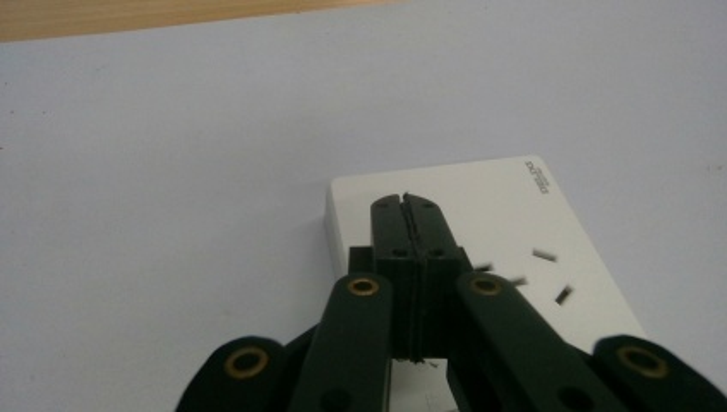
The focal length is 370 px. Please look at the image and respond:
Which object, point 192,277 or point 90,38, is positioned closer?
point 192,277

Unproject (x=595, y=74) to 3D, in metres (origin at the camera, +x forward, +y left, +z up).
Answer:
(0.222, -0.139, 0.079)

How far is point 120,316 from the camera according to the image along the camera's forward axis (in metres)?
0.12

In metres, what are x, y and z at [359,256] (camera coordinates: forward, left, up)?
(0.088, 0.001, -0.012)

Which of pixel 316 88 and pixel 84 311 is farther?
pixel 316 88

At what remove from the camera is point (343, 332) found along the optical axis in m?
0.06

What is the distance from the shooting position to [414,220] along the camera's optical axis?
92 millimetres

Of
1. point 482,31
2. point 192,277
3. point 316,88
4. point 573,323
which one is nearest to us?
point 573,323

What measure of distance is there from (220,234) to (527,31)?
22.5 centimetres

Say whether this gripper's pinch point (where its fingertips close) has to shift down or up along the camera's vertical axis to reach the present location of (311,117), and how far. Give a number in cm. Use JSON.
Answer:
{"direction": "up", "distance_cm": 5.1}

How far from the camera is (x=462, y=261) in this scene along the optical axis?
0.08 m

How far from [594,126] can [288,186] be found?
16.3 cm

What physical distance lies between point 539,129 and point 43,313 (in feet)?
0.73

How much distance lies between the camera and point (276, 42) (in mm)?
211

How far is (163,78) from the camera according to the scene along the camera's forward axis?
7.36 inches

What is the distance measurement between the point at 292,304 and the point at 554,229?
95 mm

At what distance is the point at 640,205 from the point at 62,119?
26.7 cm

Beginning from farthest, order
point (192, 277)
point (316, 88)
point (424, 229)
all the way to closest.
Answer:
point (316, 88)
point (192, 277)
point (424, 229)

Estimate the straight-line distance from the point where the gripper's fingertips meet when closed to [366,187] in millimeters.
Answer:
25

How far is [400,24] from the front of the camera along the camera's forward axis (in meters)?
0.23

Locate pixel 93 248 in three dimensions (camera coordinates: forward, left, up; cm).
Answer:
(13.6, 10.0, -1.5)

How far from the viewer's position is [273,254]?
0.14 m

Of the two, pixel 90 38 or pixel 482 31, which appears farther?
pixel 482 31

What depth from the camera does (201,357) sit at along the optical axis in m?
0.12

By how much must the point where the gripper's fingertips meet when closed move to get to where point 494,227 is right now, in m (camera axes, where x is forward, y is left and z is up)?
(0.013, -0.035, 0.000)

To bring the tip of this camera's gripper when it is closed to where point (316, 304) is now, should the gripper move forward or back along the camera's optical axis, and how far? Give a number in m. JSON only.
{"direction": "forward", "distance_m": 0.019}

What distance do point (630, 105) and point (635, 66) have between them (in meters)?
0.04
